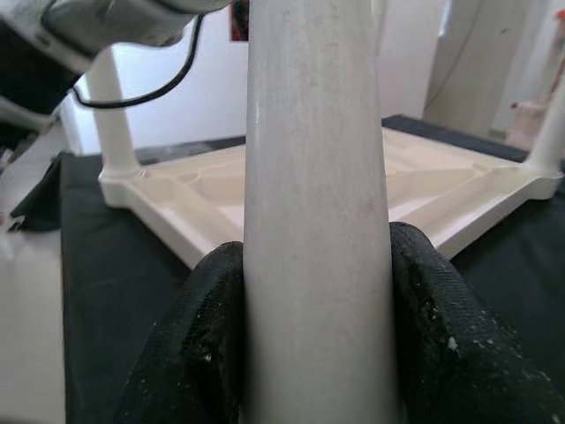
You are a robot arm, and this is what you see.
Q1. Which is nearer in depth, the surface at (463, 256) or the surface at (320, 230)?
A1. The surface at (320, 230).

Q2. closer one? the surface at (71, 283) / the surface at (197, 339)
A2. The surface at (197, 339).

Q3. In this picture, how far from the camera is the surface at (290, 253)? A rough figure will do.
A3. 7 centimetres.

Q4. Estimate depth: the surface at (238, 294). A rough figure will do.
A4. 8 centimetres.

